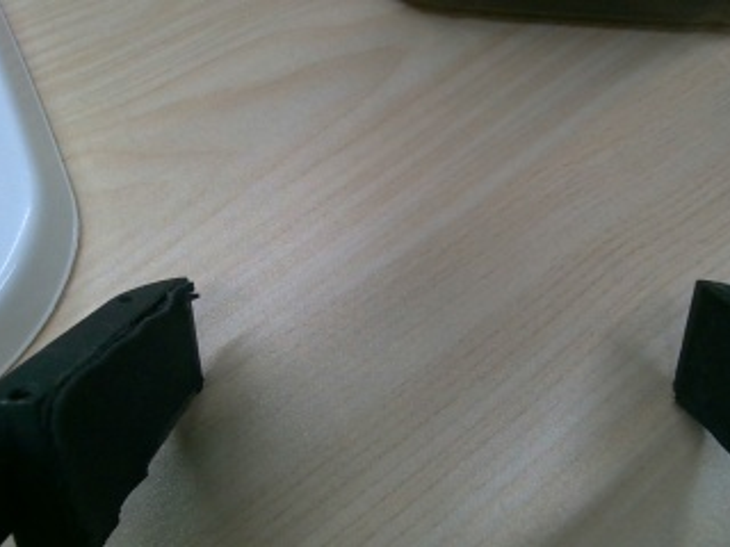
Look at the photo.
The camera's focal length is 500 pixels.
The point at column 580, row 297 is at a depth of 10 centimeters.
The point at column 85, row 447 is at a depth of 6 centimeters.
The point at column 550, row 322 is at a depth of 10 centimeters.
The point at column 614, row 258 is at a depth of 11 centimeters.
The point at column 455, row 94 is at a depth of 13 centimeters.
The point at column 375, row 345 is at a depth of 10 centimeters.
